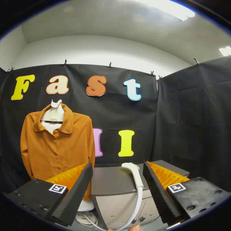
### Guess how far the rust-orange buttoned shirt located at column 55, row 146 is from the lens.
[A] 464 millimeters
[B] 804 millimeters
[A] 464 millimeters

### Guess how far the plain white room wall located at column 103, row 48 is from the lens.
[A] 1238 millimeters
[B] 426 millimeters
[C] 2110 millimeters
[D] 726 millimeters
[A] 1238 millimeters

### Guess how far the point at column 128, row 173 is from the lens.
[A] 344 millimeters
[B] 526 millimeters
[B] 526 millimeters

### Guess how far the grey boxy cabinet located at column 113, row 192 is from the lens.
[A] 169 millimeters
[B] 84 millimeters
[C] 338 millimeters
[D] 675 millimeters
[C] 338 millimeters

